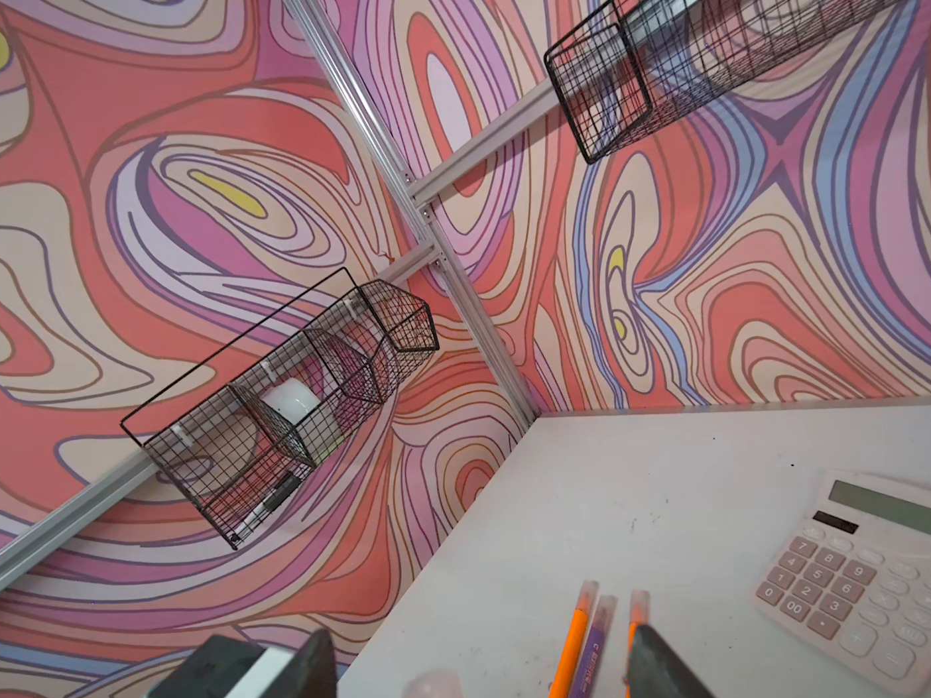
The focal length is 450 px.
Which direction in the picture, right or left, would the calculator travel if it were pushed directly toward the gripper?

Left

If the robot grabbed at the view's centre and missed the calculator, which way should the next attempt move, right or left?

Right

